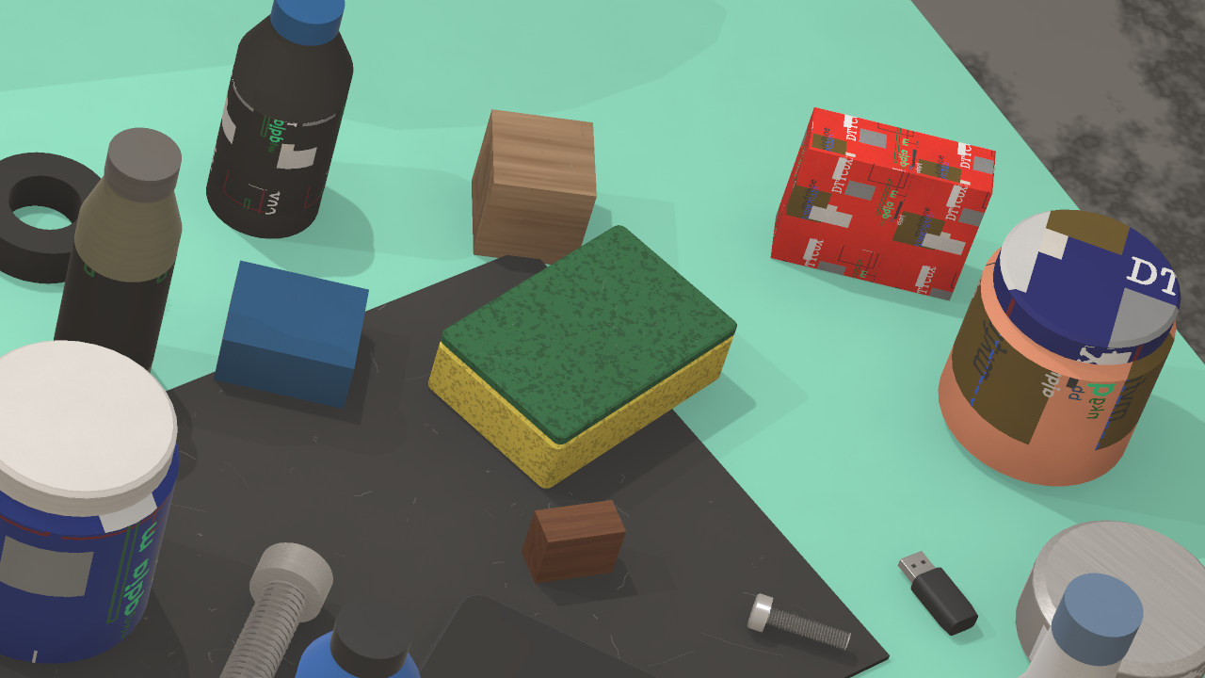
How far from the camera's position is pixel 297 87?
2.035 meters

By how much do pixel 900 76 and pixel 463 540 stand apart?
0.388 meters

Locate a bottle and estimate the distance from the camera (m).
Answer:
[281,120], 2.045 m

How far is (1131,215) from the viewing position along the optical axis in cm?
350.4

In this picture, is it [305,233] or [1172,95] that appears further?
[1172,95]

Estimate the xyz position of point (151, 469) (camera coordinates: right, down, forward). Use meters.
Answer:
(-0.175, 0.051, 1.849)

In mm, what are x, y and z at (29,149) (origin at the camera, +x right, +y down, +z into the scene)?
(-252, -84, 2103)

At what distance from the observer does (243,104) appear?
205.0cm

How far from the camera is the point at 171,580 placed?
1.952 meters

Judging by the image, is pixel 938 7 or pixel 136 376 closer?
pixel 136 376

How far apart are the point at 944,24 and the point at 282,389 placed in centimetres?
163.9

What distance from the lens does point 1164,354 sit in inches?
81.19

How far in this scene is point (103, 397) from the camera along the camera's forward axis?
1868 millimetres

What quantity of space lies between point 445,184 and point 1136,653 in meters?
0.386

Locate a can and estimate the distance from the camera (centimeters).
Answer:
(1147,573), 203.0 centimeters

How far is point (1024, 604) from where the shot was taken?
79.73 inches

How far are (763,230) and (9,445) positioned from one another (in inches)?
17.94

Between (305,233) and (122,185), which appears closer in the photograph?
(122,185)

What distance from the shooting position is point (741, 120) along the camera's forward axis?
221.6 cm
